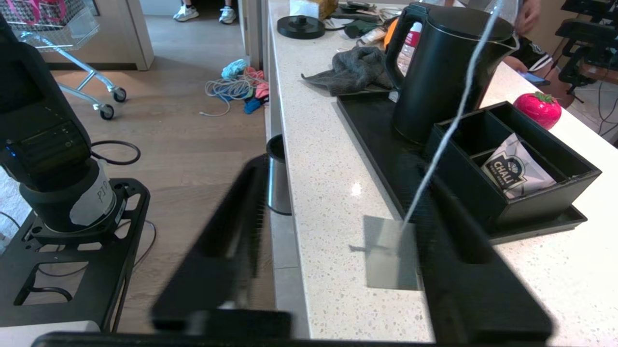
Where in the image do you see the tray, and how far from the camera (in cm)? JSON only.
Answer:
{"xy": [377, 140], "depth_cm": 52.5}

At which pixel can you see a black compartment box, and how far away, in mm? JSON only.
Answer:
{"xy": [470, 177], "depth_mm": 405}

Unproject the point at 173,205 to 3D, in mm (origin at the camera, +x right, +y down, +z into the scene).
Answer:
(-651, 137, 1496)

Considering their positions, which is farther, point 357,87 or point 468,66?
point 357,87

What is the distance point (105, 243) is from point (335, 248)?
309mm

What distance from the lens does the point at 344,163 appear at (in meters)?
0.482

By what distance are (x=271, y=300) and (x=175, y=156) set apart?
100.9 centimetres

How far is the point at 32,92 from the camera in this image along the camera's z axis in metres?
0.310

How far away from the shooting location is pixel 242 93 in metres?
2.193

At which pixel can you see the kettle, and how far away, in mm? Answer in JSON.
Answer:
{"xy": [444, 73], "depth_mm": 445}

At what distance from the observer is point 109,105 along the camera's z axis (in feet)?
6.446

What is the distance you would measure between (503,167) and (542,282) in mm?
140

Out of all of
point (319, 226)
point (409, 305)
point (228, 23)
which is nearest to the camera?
point (409, 305)

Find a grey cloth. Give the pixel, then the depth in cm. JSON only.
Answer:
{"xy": [357, 69], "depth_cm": 65.4}

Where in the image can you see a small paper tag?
(391,250)

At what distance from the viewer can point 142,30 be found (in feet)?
7.559

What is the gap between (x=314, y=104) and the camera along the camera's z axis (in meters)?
0.595

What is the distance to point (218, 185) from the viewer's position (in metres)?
1.589

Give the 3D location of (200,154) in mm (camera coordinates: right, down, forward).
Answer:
(-614, -122, 1762)

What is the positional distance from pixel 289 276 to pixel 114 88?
5.680 ft

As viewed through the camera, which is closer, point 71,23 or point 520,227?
point 520,227

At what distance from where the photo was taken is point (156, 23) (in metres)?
3.280
